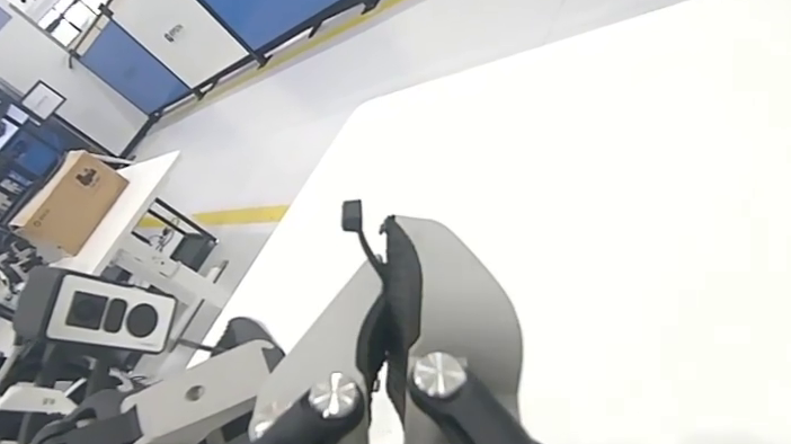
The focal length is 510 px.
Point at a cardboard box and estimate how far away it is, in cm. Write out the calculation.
Position in the image: (56, 221)
Edges: (36, 247), (103, 162)
Apparent size = sqrt((103 - 36)^2 + (247 - 162)^2) = 108 px
True size: about 31.4 cm
Distance = focal length * true size / apparent size = 510 * 31.4 / 108 = 148.3 cm
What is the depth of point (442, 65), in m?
2.155
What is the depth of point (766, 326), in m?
0.242
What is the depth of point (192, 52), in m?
4.213
